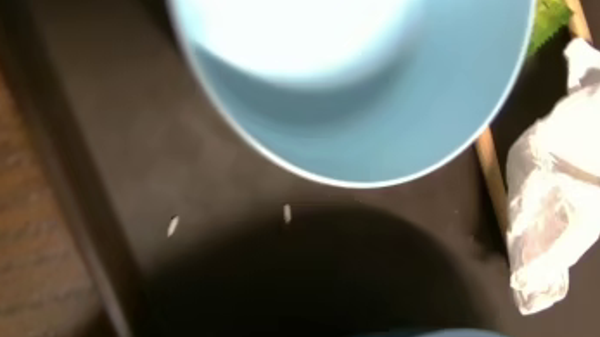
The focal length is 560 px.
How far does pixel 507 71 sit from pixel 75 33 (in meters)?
0.137

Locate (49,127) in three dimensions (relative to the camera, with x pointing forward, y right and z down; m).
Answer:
(0.170, -0.077, -0.013)

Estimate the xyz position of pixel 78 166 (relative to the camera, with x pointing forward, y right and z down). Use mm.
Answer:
(175, -70, 0)

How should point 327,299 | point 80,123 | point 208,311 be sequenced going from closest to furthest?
point 80,123, point 208,311, point 327,299

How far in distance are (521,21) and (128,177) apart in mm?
137

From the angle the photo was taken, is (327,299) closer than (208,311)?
No

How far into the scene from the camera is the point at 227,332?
20.2 cm

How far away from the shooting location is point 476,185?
0.245 metres

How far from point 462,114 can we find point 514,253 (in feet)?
0.250

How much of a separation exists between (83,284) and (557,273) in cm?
18.7

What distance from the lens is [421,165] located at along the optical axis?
0.174 metres

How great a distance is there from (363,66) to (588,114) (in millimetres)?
102

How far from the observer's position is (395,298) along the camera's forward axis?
23.3 centimetres

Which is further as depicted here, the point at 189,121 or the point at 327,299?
the point at 327,299

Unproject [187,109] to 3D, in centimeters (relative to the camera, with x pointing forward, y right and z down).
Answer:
(18.7, -3.7, -1.9)

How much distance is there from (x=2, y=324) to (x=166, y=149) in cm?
7.6

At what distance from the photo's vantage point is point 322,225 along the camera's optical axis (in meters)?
0.214

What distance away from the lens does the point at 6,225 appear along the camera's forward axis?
0.556 ft

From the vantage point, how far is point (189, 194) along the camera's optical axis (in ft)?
0.624

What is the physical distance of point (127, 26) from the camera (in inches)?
6.97

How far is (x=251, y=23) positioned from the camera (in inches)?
7.59

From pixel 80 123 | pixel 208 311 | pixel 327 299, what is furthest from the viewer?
pixel 327 299

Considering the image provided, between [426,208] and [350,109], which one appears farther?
[426,208]
